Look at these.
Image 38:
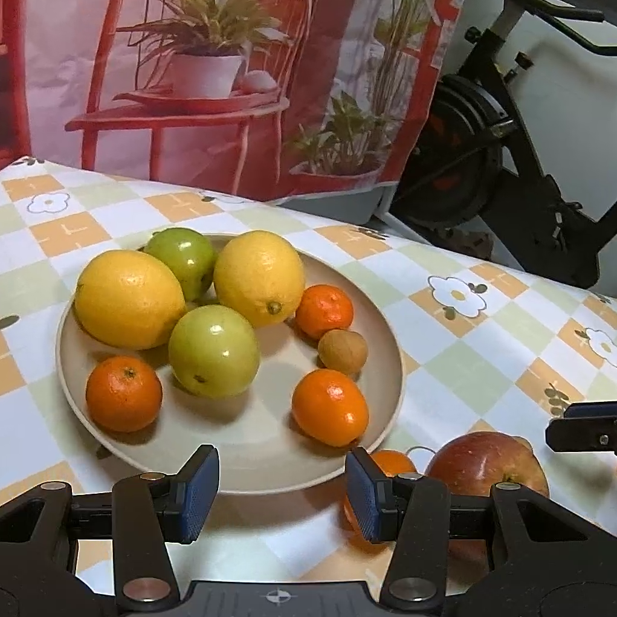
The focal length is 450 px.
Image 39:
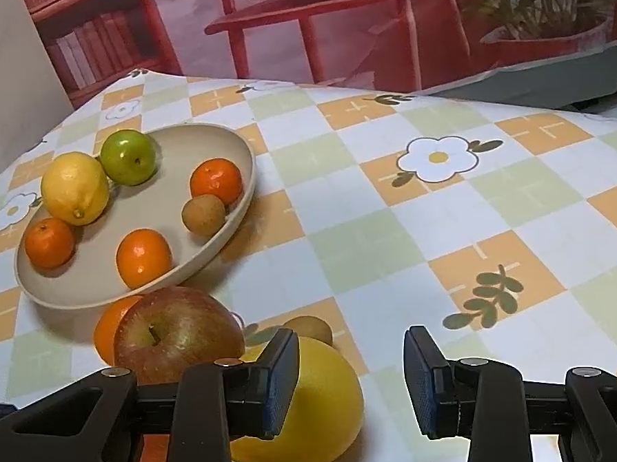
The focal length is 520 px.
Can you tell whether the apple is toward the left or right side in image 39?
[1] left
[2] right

[1] left

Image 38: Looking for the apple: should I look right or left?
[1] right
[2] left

[2] left

